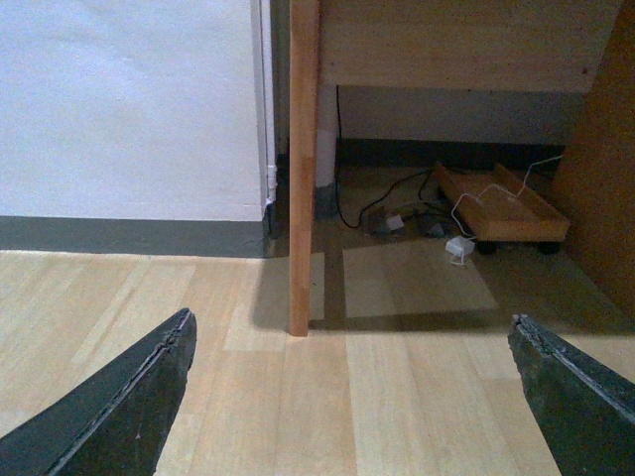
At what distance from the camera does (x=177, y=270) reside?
1016 mm

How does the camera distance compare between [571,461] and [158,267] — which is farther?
[158,267]

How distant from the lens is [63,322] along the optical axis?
33.28 inches

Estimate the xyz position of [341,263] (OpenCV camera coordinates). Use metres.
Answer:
(0.065, 0.052, 1.047)

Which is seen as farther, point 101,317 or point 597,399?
point 101,317

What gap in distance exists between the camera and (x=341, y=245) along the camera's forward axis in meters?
1.125

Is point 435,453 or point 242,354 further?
point 242,354

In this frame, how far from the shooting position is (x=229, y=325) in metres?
0.850

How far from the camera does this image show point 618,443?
0.229ft

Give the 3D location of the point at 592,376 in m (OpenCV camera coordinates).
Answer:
(0.053, 0.026, 0.076)

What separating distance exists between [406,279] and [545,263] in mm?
404

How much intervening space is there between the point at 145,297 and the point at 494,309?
31.95 inches

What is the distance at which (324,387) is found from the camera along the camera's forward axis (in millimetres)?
716

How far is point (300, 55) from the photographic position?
1.845ft

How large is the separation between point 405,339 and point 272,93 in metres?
0.614

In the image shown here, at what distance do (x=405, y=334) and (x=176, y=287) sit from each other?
0.549 metres

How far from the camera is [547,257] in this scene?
1.100 meters

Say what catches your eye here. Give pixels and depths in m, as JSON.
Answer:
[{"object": "floor", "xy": [397, 398], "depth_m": 0.695}]
